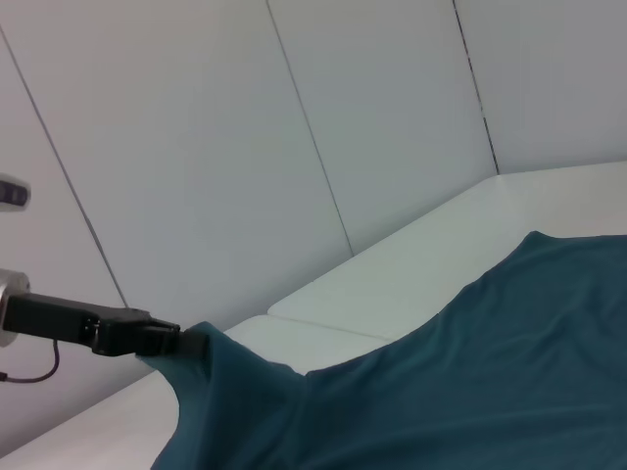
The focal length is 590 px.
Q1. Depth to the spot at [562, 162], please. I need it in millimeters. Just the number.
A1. 1088

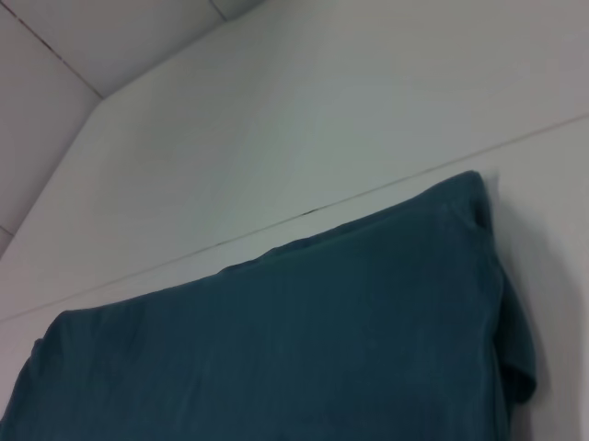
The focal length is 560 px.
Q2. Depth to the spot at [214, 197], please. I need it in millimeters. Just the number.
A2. 629

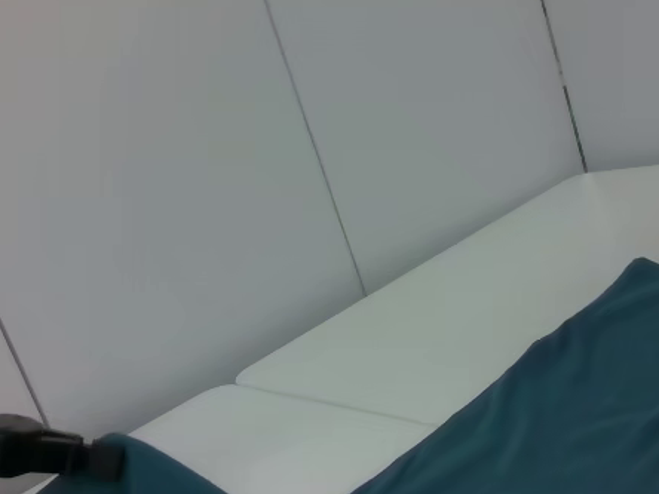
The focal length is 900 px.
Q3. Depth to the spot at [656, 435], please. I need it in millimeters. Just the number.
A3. 540

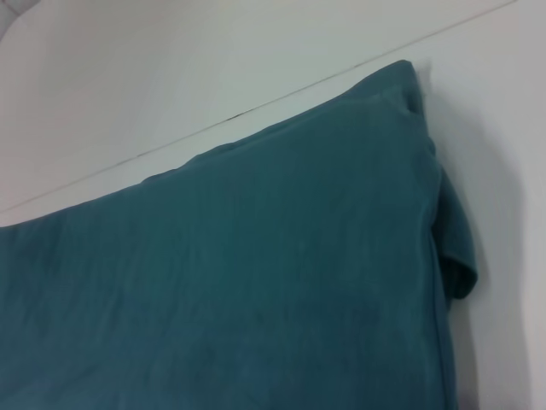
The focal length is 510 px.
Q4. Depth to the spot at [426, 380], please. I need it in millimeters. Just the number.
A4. 226

